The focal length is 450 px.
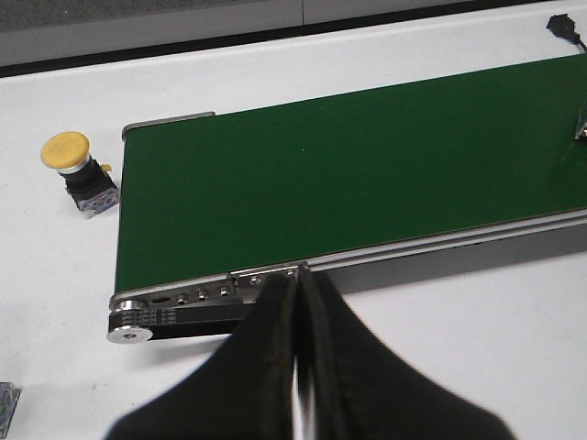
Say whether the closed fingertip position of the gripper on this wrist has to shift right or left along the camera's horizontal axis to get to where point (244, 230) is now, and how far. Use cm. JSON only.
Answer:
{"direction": "left", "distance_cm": 3.5}

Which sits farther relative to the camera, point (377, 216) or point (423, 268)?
point (423, 268)

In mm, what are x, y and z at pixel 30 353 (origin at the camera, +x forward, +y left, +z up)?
(350, 202, -116)

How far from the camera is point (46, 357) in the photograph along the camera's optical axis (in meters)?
0.347

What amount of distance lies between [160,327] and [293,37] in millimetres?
395

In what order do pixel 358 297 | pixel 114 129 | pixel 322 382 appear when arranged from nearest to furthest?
pixel 322 382 → pixel 358 297 → pixel 114 129

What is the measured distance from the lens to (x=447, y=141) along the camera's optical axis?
357 millimetres

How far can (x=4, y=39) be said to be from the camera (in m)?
0.510

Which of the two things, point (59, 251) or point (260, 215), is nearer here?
point (260, 215)

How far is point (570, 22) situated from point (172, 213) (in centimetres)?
49.5

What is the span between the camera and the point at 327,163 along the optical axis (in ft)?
1.153

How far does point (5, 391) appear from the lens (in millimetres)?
318

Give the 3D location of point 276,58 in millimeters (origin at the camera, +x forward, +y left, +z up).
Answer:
(533, 21, 168)

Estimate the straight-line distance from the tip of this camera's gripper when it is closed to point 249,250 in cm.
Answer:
19.7

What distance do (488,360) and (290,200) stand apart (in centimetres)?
18.3

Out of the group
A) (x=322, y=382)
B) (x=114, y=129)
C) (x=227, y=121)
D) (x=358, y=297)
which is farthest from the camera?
(x=114, y=129)

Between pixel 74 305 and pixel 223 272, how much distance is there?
0.152 meters

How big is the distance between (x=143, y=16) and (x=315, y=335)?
1.691 feet

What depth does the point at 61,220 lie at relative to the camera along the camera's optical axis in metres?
0.419

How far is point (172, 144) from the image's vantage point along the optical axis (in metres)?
0.372

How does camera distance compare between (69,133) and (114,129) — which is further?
(114,129)

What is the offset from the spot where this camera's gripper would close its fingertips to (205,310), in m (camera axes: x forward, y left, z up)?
(0.185, 0.058, -0.039)

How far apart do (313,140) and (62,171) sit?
0.204m

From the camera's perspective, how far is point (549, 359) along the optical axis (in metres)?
0.326

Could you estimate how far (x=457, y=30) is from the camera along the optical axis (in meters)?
0.543

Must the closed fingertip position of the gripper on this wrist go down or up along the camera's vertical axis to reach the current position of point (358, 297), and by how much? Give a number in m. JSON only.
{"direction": "down", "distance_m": 0.043}

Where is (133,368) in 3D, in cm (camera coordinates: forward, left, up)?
(33.9, 11.9, -12.5)
